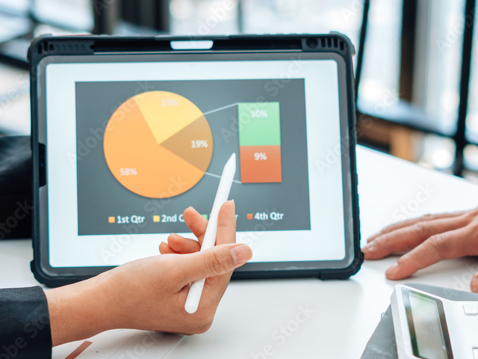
From where the picture was taken, the black tablet case at (219, 46) is about 86 centimetres away.
From the tablet at (184, 143) to the spot at pixel (365, 159) it is 29 centimetres.
The distance between the lens and the tablet is 85 centimetres.
The spot at pixel (365, 159) is at a depth of 108 centimetres.
